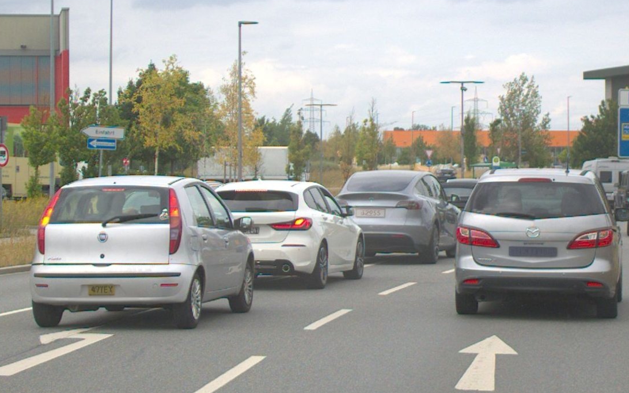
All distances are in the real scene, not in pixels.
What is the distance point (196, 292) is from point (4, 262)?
575 inches

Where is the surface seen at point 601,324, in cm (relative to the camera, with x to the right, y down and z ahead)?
(301, 133, 2074)

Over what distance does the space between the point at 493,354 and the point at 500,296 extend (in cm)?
371

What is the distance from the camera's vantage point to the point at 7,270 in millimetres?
31938

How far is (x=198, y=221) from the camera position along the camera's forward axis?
18.6 metres

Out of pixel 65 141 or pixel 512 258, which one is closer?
pixel 512 258

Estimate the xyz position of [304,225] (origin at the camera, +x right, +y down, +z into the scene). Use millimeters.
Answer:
(-134, 380, 25528)

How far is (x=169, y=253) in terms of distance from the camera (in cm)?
1853

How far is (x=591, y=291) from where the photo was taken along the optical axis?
2022cm

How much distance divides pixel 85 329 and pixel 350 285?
855 centimetres

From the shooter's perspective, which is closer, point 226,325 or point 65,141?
point 226,325

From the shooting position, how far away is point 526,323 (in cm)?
2069

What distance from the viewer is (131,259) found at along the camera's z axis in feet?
60.6

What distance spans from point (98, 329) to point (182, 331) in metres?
0.80

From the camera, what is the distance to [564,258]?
66.6 ft

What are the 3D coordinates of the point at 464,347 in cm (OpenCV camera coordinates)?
(133, 134, 1757)

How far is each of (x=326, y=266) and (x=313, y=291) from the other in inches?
14.7

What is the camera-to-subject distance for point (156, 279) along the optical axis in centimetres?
1841

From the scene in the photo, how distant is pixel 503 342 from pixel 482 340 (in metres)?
0.30

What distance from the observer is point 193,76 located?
66343mm

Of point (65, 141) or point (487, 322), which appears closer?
point (487, 322)
